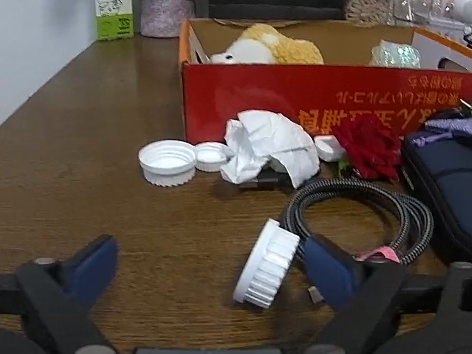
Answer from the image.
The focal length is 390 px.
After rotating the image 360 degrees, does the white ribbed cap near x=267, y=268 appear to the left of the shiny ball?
Yes

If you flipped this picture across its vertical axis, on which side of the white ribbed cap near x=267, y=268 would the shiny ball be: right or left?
Left

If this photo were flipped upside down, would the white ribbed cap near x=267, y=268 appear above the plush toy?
Yes

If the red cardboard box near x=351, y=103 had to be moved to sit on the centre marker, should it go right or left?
Left

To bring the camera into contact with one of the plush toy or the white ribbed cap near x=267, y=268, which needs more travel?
The plush toy

